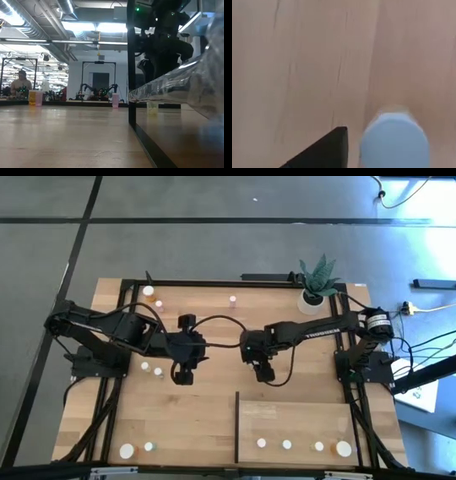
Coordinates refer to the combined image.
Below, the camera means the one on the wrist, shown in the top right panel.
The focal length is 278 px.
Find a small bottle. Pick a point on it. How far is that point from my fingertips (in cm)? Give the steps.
Where the fingertips would meet: at (408, 138), depth ≈ 10.9 cm
Small bottle: at (395, 148), depth ≈ 9.9 cm
Ahead = object depth - fingertip depth = 9.9 - 10.9 = -1.0 cm
Right of the fingertips ≈ -0.6 cm
Down from the fingertips ≈ 0.2 cm
Straight-line distance = sqrt(ahead^2 + right^2 + down^2) = sqrt((-1.0)^2 + (-0.6)^2 + 0.2^2) = 1.2 cm
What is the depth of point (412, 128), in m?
0.10
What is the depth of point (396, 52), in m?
0.16
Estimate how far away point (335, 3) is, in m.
0.16
